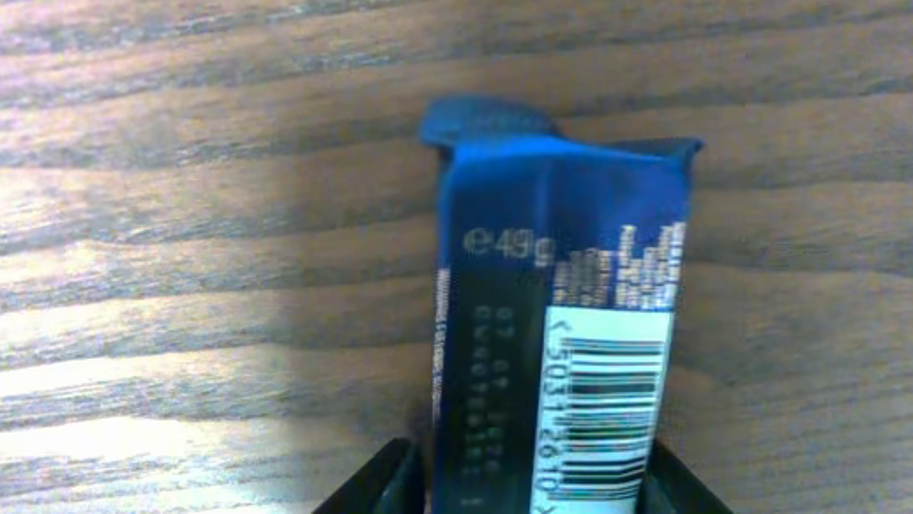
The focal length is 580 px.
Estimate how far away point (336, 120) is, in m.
0.093
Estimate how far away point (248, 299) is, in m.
0.097
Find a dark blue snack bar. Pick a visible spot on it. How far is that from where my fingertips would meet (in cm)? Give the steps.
Where the fingertips would meet: at (513, 469), depth ≈ 9.5 cm
Dark blue snack bar: at (558, 371), depth ≈ 7.6 cm
Forward = object depth - fingertip depth = 7.6 - 9.5 = -1.9 cm
Right of the fingertips ≈ 0.6 cm
Down from the fingertips ≈ -2.0 cm
Total distance = √(forward² + right² + down²) = √((-1.9)² + 0.6² + (-2.0)²) = 2.8 cm
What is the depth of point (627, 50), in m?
0.090
